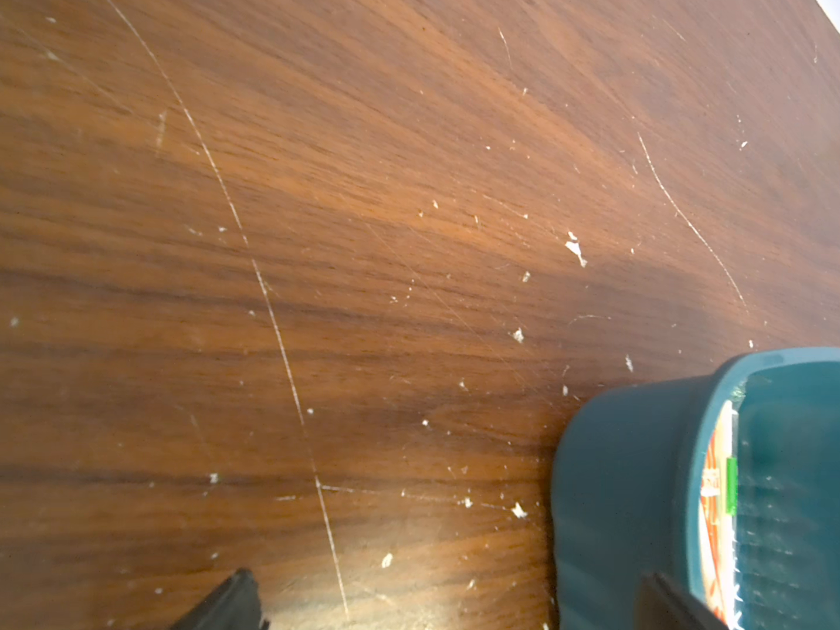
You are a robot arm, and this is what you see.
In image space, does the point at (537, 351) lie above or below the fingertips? Above
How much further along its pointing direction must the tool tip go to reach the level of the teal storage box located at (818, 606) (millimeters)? 63 mm
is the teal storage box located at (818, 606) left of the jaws No
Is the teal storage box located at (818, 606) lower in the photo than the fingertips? Yes
